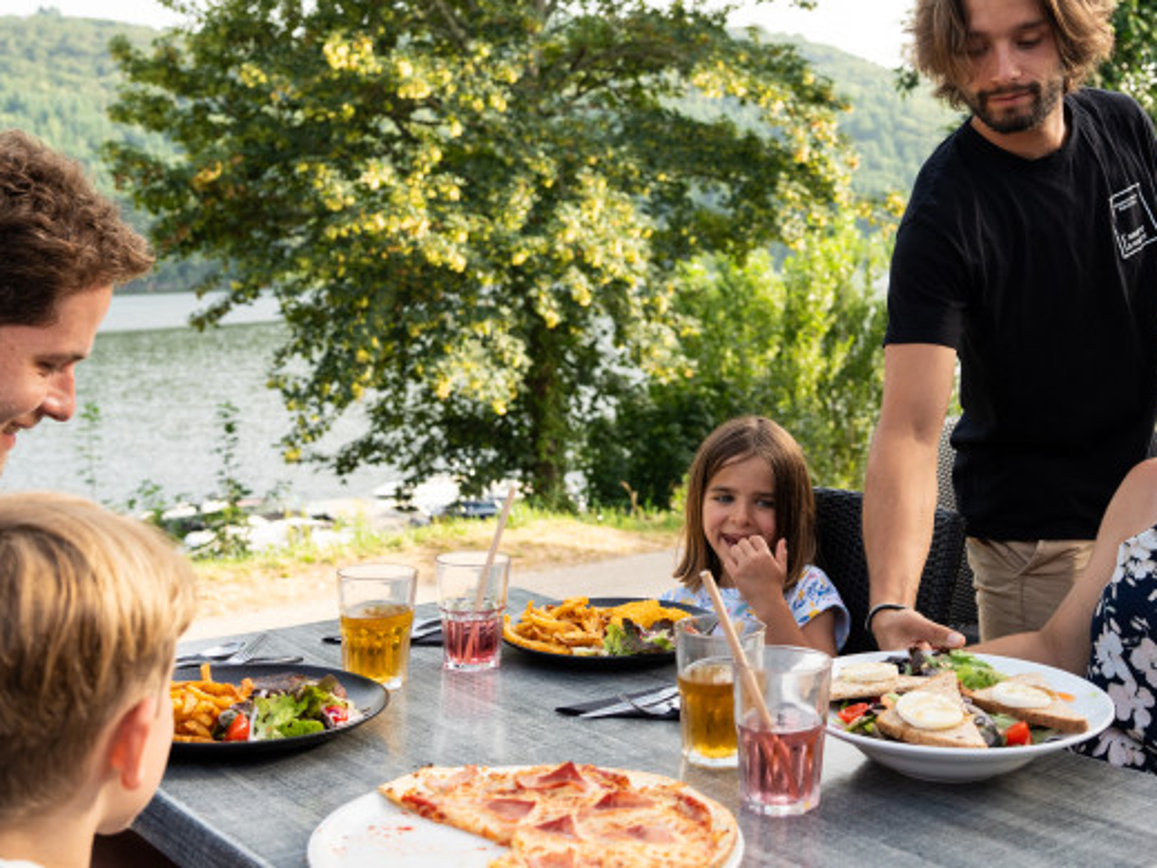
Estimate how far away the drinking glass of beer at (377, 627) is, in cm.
203.7
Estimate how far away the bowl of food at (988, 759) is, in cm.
164.5
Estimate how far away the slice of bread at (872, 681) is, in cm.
173.5
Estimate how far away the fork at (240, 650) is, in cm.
222.3
